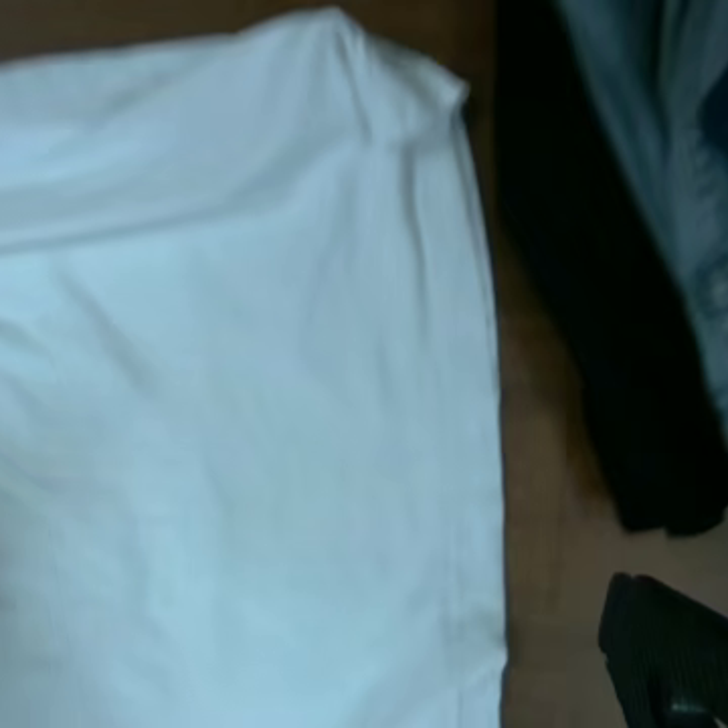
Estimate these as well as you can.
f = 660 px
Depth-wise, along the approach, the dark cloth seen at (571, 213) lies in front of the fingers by 22 centimetres.
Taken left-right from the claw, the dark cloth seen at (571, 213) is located 12 centimetres right.
